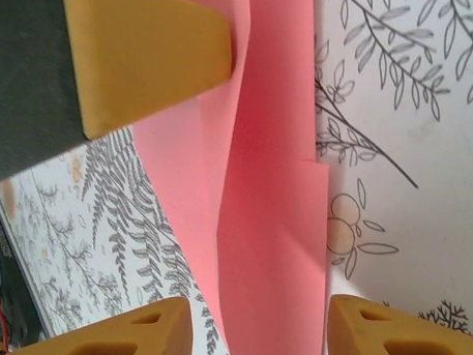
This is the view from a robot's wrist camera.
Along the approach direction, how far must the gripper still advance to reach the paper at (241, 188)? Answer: Depth-wise, along the approach, the paper at (241, 188) lies in front of the fingers by 1.6 inches.
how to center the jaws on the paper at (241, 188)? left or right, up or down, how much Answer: For the TCP to aim directly at the paper at (241, 188), the required in-plane correction is 0.2 inches left and 0.4 inches up.
